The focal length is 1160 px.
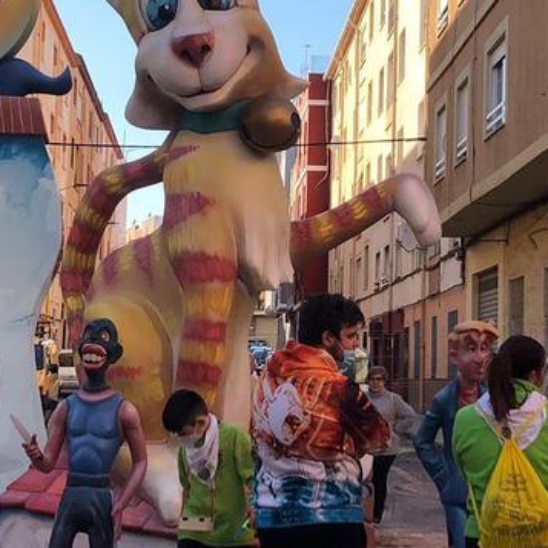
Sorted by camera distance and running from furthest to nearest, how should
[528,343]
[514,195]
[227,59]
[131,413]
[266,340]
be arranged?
[266,340] > [514,195] > [227,59] > [131,413] > [528,343]

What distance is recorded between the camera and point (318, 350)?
4.47 meters

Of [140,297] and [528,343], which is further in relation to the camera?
[140,297]

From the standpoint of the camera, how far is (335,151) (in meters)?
45.4

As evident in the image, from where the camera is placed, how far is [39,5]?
898 centimetres

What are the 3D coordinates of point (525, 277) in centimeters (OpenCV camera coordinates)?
(407, 5, 1892)

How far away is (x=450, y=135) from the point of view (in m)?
21.8

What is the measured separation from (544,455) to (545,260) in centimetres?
1449

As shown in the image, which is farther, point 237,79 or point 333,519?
point 237,79

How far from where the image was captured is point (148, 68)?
734 centimetres

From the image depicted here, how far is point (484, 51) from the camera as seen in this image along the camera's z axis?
19400 millimetres

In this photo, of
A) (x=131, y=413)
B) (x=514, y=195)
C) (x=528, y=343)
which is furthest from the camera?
(x=514, y=195)

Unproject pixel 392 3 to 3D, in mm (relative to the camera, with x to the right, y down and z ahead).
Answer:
(3237, -7414, 32138)

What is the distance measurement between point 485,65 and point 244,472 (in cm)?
1504

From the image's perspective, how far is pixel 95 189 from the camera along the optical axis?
315 inches

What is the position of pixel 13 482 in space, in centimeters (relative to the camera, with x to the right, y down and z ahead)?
(-179, 143, 791)

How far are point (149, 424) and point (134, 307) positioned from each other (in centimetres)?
77

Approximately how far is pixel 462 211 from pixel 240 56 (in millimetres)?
13223

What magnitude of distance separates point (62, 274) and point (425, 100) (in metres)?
17.8

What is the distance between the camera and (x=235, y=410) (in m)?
7.51

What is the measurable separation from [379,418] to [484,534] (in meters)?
0.60

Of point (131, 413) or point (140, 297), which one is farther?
point (140, 297)

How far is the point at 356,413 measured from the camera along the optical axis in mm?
4243
